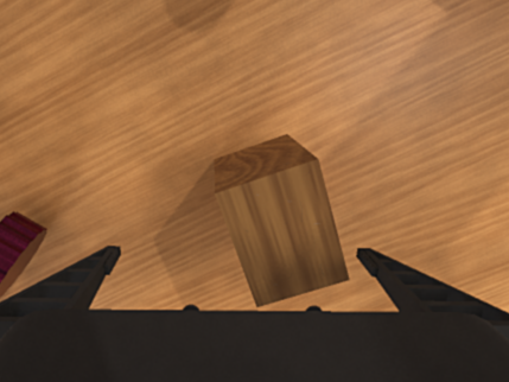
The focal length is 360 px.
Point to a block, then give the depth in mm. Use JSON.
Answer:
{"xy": [279, 220], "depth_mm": 153}

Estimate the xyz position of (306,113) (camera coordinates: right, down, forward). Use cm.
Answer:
(2.8, -4.3, 20.6)

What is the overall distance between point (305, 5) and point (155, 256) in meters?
0.164

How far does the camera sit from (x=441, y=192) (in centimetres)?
23.0

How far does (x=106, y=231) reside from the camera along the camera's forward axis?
214mm

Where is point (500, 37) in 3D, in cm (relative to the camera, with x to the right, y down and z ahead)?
(12.6, -7.9, 20.6)

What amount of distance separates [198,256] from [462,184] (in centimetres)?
16.4

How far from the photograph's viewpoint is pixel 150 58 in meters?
0.188

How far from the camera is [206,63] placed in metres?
0.192

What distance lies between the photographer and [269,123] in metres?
0.205

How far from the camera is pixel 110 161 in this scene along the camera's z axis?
201mm

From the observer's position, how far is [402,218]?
233 millimetres

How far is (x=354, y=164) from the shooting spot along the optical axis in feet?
0.716

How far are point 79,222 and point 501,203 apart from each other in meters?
0.256

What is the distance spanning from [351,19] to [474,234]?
152 mm
